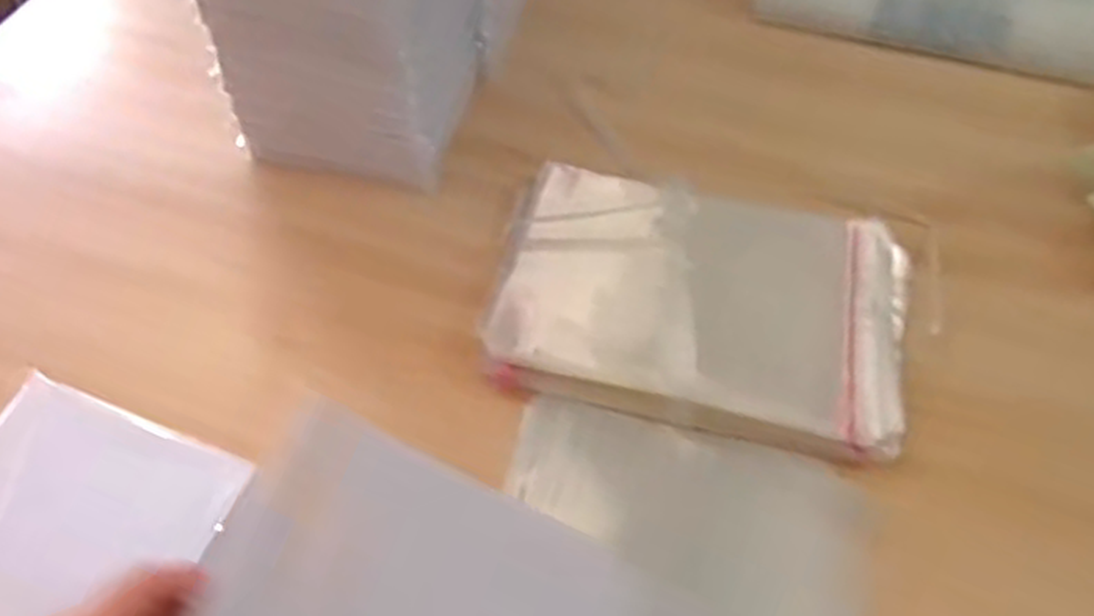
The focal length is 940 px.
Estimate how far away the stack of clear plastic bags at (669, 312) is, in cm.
64.2
